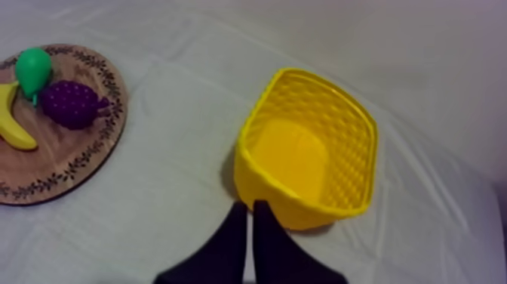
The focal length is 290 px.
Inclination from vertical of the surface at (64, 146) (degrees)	81
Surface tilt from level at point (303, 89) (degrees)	84
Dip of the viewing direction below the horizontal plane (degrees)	51
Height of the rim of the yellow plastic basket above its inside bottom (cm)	10.3
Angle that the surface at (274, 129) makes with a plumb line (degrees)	85
